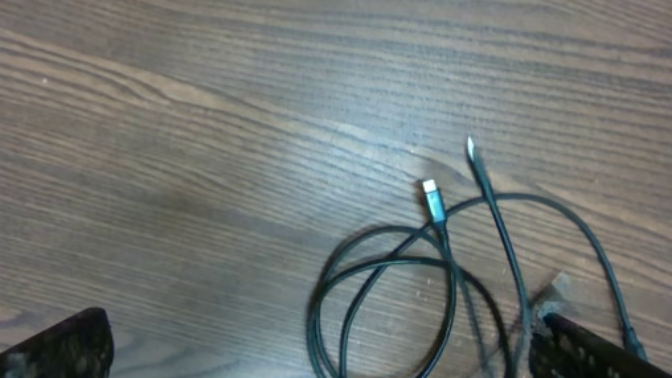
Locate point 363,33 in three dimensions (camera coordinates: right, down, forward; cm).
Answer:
(1.8, -10.1, 27.8)

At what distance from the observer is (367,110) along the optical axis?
28.1cm

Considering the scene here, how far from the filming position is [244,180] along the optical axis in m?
0.272

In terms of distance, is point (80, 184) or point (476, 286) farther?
point (476, 286)

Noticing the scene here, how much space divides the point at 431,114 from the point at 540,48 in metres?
0.091

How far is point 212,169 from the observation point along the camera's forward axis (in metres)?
0.269

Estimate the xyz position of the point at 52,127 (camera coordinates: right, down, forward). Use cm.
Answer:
(-17.3, -3.7, 25.5)

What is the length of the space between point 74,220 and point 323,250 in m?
0.155

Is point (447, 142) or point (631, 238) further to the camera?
point (631, 238)

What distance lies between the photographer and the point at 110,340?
9.6 centimetres

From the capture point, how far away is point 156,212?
26.5 centimetres

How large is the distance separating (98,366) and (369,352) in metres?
0.223

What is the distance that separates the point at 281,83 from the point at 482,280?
189mm

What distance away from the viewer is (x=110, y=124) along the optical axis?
0.851 feet

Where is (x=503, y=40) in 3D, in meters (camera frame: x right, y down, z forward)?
(0.114, -0.101, 0.292)

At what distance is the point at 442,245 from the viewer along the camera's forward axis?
0.291 metres

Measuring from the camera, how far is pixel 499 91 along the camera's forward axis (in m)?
0.293

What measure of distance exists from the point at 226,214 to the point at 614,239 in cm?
27.1

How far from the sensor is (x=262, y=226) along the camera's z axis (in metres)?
0.275

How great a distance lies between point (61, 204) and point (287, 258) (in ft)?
0.468

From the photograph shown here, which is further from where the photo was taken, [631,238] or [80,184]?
[631,238]
